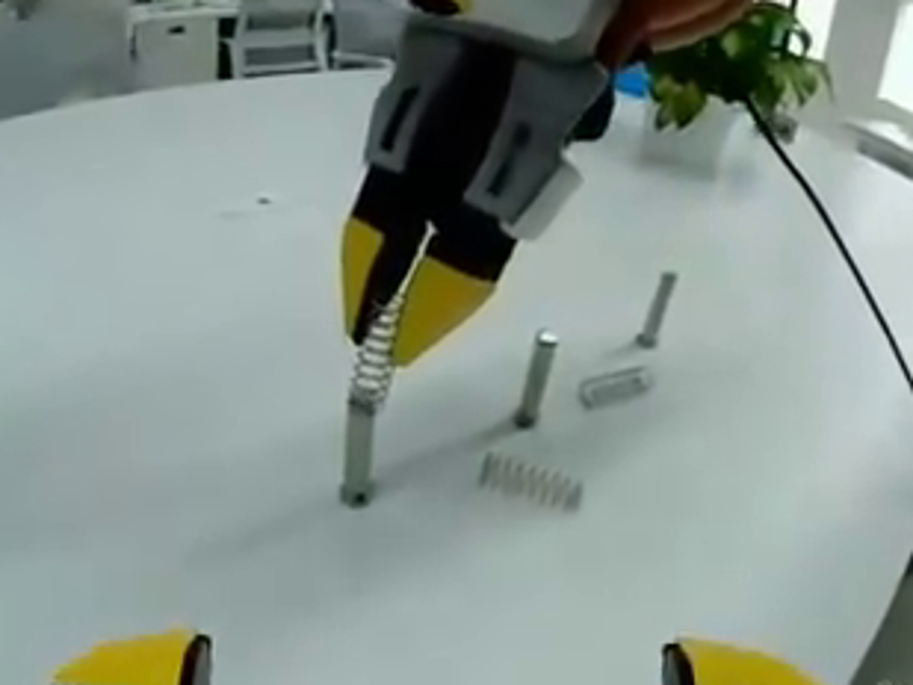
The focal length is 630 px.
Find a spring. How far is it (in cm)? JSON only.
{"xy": [506, 473], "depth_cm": 32.0}
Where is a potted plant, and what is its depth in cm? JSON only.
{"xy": [754, 66], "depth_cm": 73.9}
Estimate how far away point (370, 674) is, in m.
0.220
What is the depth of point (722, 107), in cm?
82.1
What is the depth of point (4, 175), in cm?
59.4
